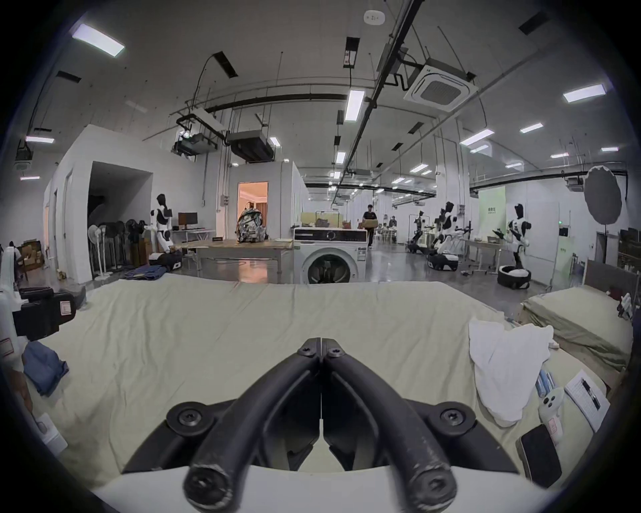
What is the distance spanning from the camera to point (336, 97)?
3.083 meters

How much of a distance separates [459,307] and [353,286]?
515 mm

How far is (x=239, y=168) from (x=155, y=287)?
6.591 metres

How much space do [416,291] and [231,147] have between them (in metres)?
6.008

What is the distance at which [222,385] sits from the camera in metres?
0.294

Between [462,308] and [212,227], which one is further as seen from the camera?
[212,227]

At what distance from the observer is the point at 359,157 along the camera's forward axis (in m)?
7.878

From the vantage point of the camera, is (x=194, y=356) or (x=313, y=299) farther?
(x=313, y=299)

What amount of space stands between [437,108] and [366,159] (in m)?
5.744

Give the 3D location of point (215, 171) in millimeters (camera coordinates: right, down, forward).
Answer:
(-3490, -2844, 5297)

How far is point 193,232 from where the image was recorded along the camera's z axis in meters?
4.647

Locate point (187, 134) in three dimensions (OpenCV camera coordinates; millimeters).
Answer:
(-3970, -3650, 3951)

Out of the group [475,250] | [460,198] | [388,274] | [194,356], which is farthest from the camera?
[460,198]

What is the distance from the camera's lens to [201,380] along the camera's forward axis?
0.292m

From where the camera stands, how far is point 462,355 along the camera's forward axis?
357 mm

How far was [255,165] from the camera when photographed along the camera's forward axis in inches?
236.90

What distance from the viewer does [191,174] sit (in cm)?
495.1

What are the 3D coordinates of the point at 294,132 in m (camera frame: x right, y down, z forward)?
(-1.094, -5.331, 7.026)

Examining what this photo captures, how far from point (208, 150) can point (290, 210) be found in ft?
11.719

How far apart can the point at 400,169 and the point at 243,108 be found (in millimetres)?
6936

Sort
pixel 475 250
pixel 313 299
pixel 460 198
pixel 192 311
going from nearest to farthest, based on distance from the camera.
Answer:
1. pixel 192 311
2. pixel 313 299
3. pixel 475 250
4. pixel 460 198

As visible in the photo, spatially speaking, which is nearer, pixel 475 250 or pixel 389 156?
pixel 475 250

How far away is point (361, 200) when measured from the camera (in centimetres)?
755.8
